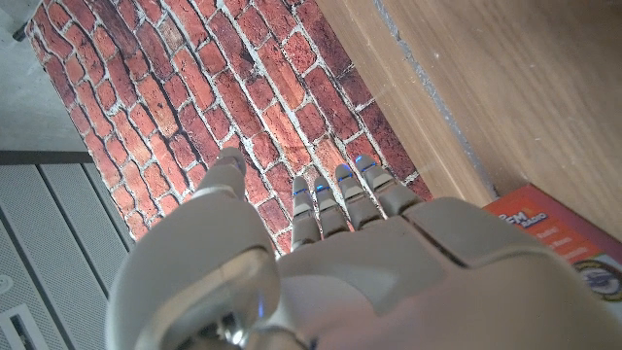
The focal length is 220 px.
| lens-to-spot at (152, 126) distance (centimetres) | 65.5 |
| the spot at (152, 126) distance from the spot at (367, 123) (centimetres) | 63.3 |
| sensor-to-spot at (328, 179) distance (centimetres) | 55.4 |
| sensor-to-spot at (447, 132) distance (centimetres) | 27.8 |
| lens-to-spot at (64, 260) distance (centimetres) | 109.9 |
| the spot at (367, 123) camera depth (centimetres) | 52.9 |
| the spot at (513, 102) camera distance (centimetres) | 16.0 |
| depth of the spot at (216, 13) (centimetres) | 59.8 |
